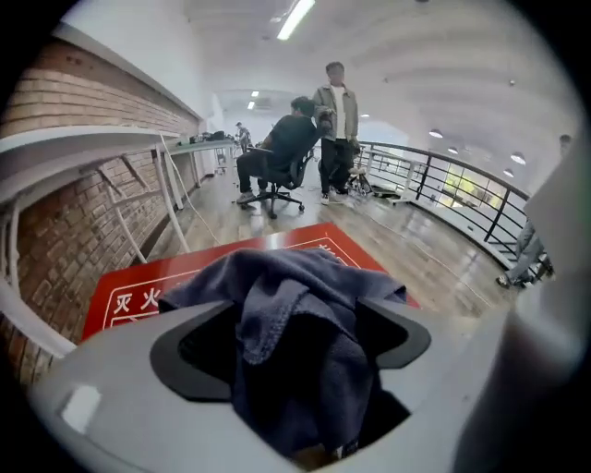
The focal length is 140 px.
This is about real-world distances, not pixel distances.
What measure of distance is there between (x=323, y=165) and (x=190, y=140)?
168.4 cm

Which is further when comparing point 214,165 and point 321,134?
point 214,165

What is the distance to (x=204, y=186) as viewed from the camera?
7.856 feet

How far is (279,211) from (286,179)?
393mm

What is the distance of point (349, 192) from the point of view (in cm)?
234.1

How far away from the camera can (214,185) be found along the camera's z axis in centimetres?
244.5

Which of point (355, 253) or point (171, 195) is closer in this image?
point (355, 253)

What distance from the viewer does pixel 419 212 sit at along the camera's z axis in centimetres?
193.9

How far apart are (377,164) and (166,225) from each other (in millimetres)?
4063

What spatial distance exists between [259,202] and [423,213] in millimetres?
2676

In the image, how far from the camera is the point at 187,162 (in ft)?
6.126

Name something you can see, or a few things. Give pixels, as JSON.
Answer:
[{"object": "cloth", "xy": [286, 304]}, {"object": "railing", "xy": [462, 189]}, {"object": "box", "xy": [128, 286]}]

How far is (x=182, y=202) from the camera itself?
1.612 m

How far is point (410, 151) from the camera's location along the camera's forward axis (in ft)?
6.470

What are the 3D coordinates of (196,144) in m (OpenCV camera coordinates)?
(-1.097, -1.003, 1.212)

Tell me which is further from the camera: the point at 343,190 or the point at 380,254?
the point at 343,190

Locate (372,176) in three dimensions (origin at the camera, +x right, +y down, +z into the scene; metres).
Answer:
(1.906, -1.395, 3.009)

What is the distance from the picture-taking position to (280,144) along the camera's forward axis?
1.098 metres
